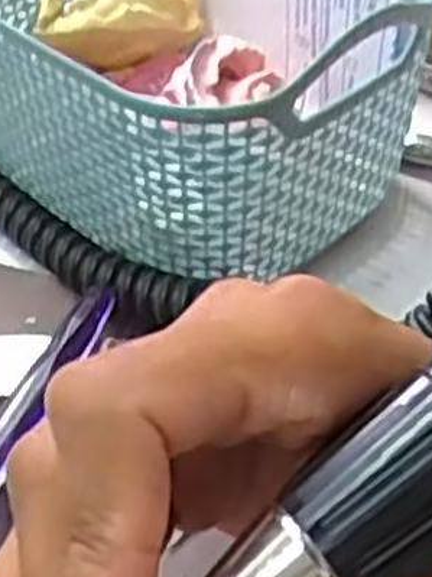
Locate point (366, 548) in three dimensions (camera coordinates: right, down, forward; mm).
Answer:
(23, 39, 166)

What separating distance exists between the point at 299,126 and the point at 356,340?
0.105 meters

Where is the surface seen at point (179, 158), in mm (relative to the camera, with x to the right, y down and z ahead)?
(-9, -34, 272)

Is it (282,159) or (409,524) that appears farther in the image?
(282,159)

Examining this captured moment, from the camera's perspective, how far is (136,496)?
6.30 inches

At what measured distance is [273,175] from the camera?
11.14 inches

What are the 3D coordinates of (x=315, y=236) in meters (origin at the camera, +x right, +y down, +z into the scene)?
(0.030, -0.016, 0.320)

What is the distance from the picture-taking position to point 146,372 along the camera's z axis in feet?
0.537

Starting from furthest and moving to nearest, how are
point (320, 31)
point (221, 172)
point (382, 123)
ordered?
1. point (320, 31)
2. point (382, 123)
3. point (221, 172)

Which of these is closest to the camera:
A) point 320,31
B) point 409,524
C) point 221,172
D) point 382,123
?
point 409,524

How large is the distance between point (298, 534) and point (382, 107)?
0.547 feet

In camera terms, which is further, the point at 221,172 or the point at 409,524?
the point at 221,172

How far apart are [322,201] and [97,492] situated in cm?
16.7

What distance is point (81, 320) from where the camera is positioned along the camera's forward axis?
29.3 cm

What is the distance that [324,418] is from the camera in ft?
0.587

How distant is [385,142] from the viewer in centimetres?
31.9

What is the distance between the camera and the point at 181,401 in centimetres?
16.5

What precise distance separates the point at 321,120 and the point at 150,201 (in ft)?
0.169

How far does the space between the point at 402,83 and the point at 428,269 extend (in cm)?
6.8

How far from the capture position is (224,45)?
349 mm

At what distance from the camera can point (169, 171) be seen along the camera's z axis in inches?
10.86

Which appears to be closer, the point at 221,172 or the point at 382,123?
the point at 221,172
